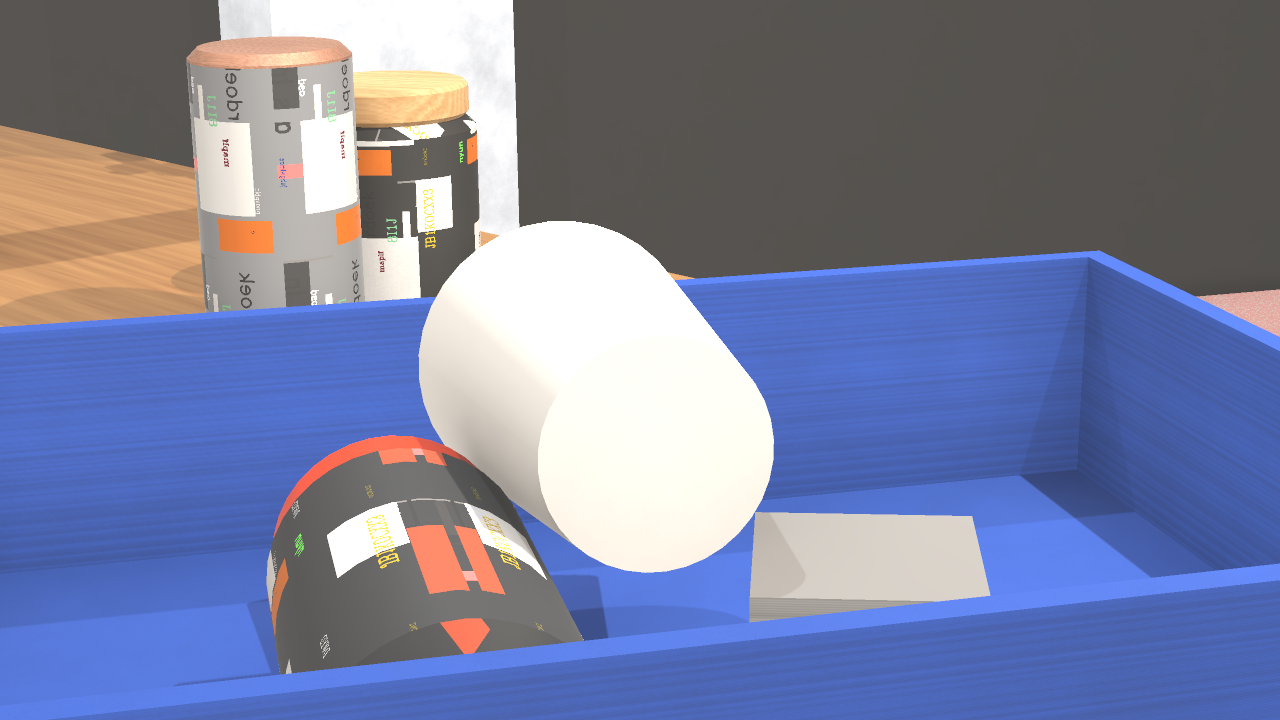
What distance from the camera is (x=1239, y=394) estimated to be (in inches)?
21.41

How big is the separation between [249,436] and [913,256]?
2895 millimetres

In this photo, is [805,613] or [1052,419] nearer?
[805,613]

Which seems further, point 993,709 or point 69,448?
point 69,448

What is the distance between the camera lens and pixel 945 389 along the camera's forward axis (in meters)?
0.628

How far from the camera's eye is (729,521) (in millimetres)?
445

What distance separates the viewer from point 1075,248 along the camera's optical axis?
3485 mm

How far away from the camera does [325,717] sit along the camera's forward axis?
33.4cm

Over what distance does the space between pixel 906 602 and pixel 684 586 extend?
147 millimetres

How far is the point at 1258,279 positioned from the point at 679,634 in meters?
3.449

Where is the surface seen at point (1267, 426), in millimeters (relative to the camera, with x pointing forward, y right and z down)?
(531, 170, 18)

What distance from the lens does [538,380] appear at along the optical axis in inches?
17.42

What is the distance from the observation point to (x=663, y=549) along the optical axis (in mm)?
443

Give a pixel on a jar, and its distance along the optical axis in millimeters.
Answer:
(404, 562), 407 millimeters

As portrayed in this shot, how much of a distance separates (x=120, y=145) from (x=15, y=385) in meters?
2.539

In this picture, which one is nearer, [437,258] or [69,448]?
[69,448]

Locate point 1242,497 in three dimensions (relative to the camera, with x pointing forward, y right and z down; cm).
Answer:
(54.6, 16.8, 3.8)

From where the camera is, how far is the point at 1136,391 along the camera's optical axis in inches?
23.73
